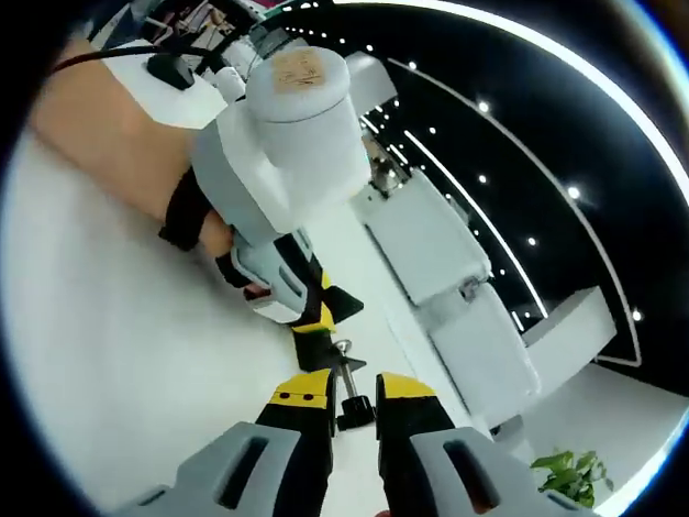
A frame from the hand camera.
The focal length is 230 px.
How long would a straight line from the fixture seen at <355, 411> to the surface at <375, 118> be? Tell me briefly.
About 501.6 cm apart.

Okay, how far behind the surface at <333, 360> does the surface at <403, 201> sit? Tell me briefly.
That's about 60.4 cm.

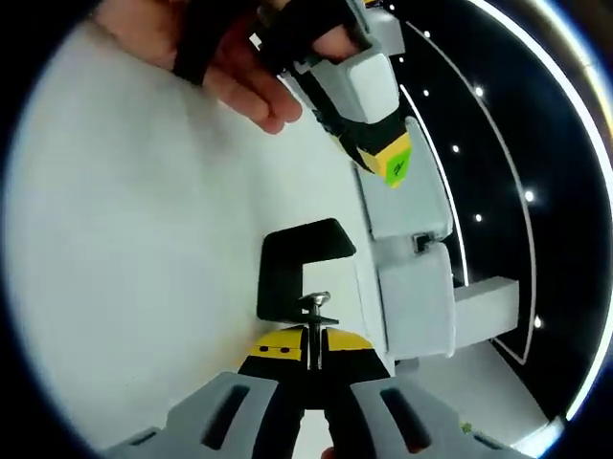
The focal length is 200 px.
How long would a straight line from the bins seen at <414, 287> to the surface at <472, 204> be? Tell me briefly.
About 407.2 cm apart.

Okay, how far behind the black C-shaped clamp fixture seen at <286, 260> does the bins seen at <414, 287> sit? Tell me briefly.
That's about 43.7 cm.

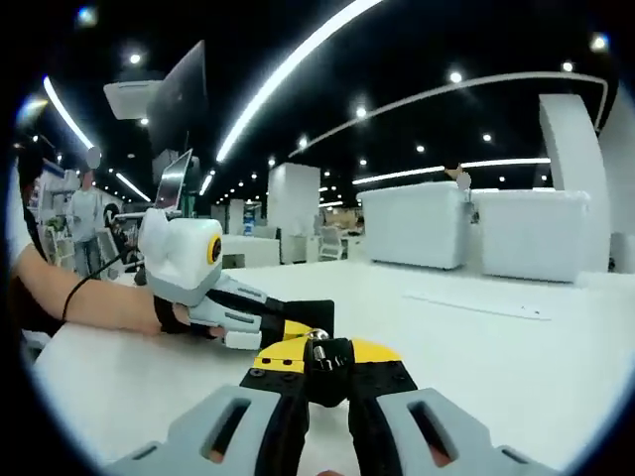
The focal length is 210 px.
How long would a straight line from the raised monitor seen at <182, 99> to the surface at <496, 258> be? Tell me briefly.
About 120.8 cm apart.

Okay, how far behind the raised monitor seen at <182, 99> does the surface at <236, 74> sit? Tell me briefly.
That's about 135.1 cm.

